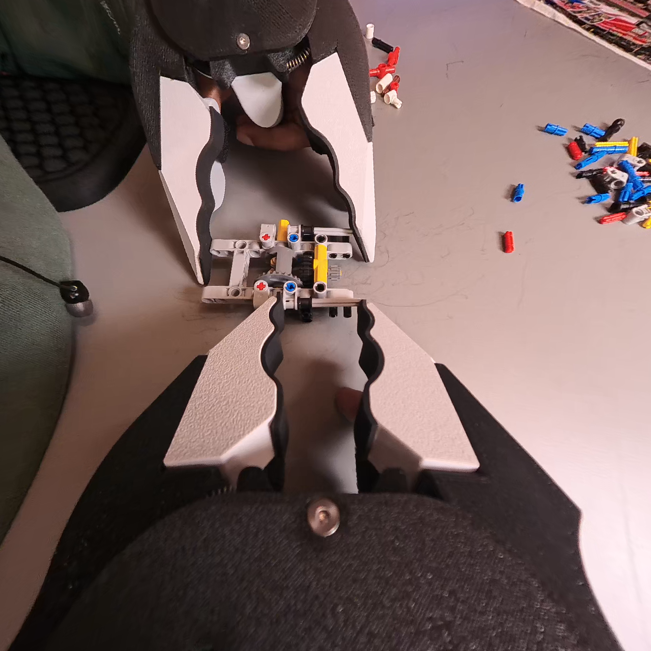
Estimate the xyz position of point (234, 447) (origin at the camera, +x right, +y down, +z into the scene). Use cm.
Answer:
(-2.2, 2.9, 6.5)

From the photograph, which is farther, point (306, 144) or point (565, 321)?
point (306, 144)

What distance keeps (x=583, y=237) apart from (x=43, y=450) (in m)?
0.35

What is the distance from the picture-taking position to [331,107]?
0.14 metres

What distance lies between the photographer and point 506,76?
24.6 centimetres

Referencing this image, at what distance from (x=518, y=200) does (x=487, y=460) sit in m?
0.20

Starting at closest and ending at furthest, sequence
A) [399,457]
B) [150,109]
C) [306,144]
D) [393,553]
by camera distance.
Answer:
[393,553], [399,457], [150,109], [306,144]

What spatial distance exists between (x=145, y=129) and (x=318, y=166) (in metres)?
0.12

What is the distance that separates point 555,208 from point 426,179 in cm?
9.2

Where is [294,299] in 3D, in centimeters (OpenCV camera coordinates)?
(-1.7, -1.4, 14.8)

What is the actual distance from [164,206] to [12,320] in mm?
116

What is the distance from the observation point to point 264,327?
10.8cm

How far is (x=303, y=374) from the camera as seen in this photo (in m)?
0.16

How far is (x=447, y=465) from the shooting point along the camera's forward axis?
0.203 ft

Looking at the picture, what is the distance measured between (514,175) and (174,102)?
22.8 centimetres

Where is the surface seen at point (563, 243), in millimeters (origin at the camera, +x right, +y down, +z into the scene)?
(159, -55, 183)

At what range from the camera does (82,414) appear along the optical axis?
153 mm

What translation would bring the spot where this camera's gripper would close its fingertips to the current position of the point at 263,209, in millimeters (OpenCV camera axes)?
(-46, -71, 49)

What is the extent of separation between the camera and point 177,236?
195 millimetres

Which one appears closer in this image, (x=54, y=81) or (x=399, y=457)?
(x=399, y=457)

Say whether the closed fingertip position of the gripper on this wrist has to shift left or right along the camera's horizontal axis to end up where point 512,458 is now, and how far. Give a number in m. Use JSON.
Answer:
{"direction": "right", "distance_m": 0.043}

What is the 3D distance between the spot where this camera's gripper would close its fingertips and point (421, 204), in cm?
11.1

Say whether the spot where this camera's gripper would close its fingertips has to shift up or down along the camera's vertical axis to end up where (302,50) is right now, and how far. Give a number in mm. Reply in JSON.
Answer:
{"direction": "up", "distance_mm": 120}

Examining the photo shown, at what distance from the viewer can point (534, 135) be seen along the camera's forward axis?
0.22 metres

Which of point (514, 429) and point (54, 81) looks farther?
point (54, 81)

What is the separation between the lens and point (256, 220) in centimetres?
19.8

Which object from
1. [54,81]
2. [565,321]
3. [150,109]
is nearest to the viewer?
[150,109]
